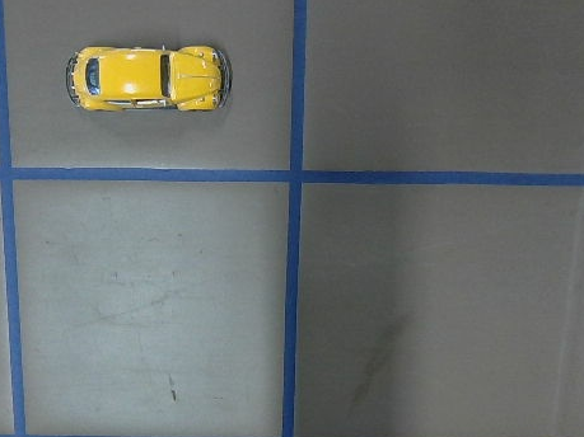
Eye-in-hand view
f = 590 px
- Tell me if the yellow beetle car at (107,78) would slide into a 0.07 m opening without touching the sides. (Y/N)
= Y.
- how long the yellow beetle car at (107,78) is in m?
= 0.127
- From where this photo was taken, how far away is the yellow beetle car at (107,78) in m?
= 0.439
